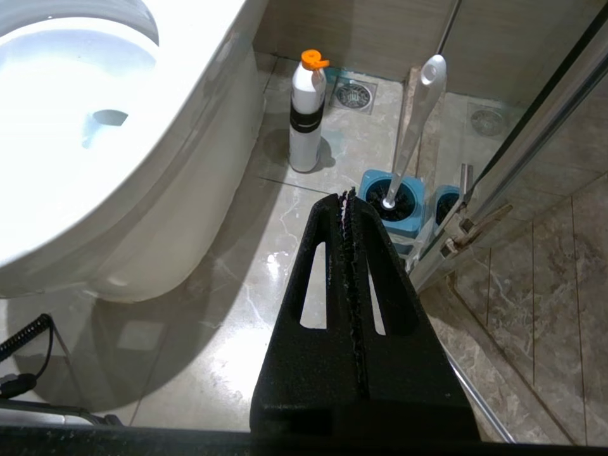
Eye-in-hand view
* **the spot at [463, 131] depth value (inches):** 35
* **the spot at [177, 170] depth value (inches):** 19
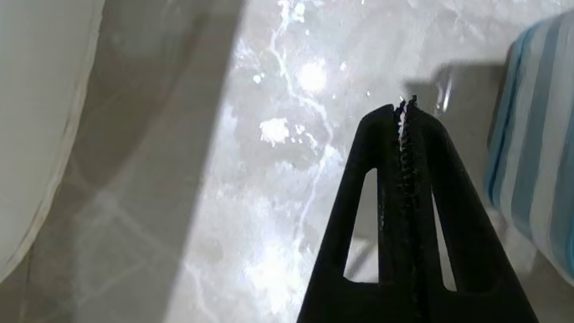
* **the spot at [529, 126] depth value (inches):** 8
* **the spot at [279, 78] depth value (inches):** 12
